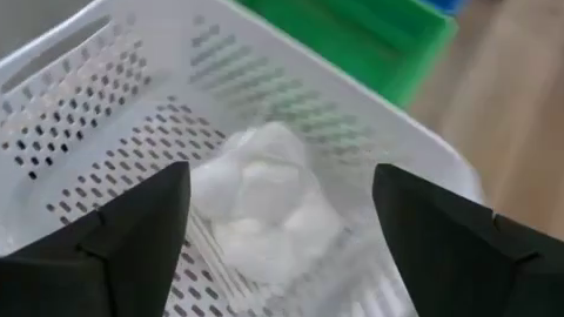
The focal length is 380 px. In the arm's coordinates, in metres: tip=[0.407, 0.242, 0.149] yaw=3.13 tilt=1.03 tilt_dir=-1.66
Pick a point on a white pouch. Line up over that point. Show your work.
White pouch: pixel (264, 199)
Spot straight below the gripper: (251, 264)
Offset right in the picture: about 0.005 m
Offset up in the picture: about 0.025 m
Picture right, in the arm's axes = (cos(yaw), sin(yaw)) = (cos(3.13), sin(3.13)) = (-1.000, 0.012)
Picture up, in the arm's axes = (-sin(yaw), cos(yaw)) = (-0.012, -1.000)
Move = offset right * picture right + offset up * picture up = 0.005 * (-1.000, 0.012) + 0.025 * (-0.012, -1.000) = (-0.005, -0.025) m
Goal = tip + move = (0.407, 0.242) + (-0.005, -0.025) = (0.402, 0.217) m
Distance to move = sqrt((-0.005)^2 + (-0.025)^2) = 0.025 m
Lined up already (within 0.02 m)? 0.025 >= 0.02, so no
